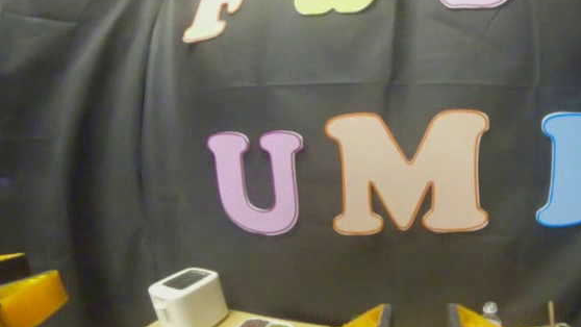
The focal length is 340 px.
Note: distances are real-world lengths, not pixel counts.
measured distance point x=572, y=100 to point x=550, y=72: 10.3 cm
straight-line distance point x=404, y=1 to point x=441, y=121: 40.1 cm
camera depth of point x=574, y=32: 59.0 cm
greater camera distance (point x=550, y=72, point x=227, y=223): Point x=227, y=223
point x=385, y=148 z-depth: 77.9 cm
Distance (point x=385, y=148, point x=574, y=32): 64.9 cm
point x=404, y=1 camera range: 77.7 cm
